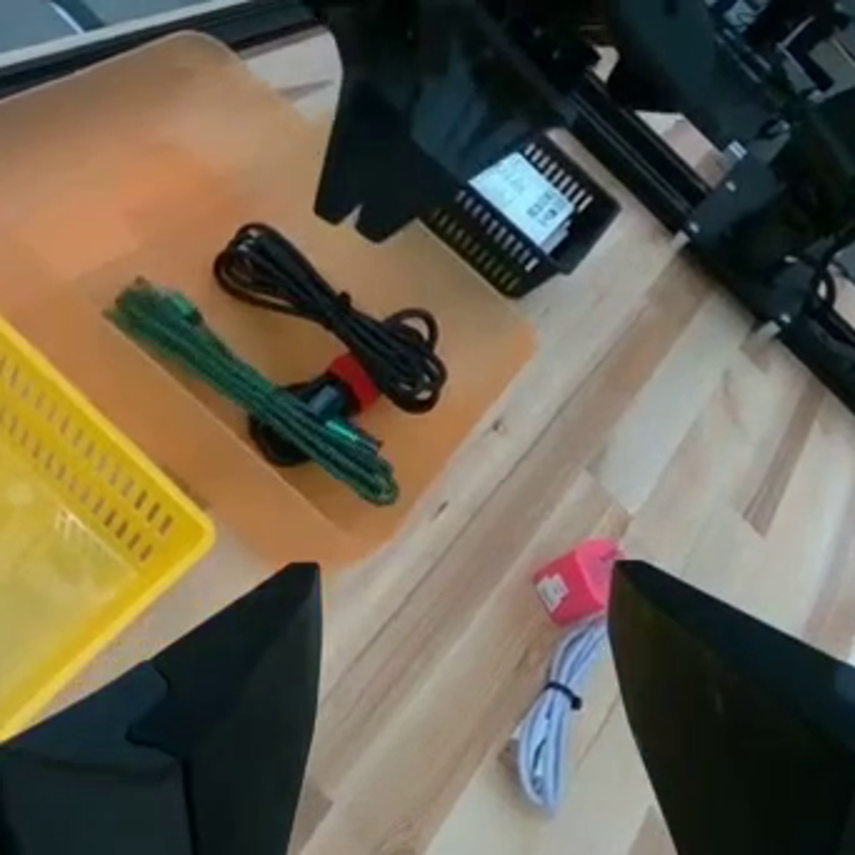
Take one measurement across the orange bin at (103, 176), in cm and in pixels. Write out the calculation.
True size ≈ 26.5 cm
Opposite edges: (30, 93), (430, 478)
Size in pixels = √((430 - 30)² + (478 - 93)²) = 555 px
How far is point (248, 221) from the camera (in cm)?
47.4
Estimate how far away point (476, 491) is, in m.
0.458
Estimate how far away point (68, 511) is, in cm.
34.4
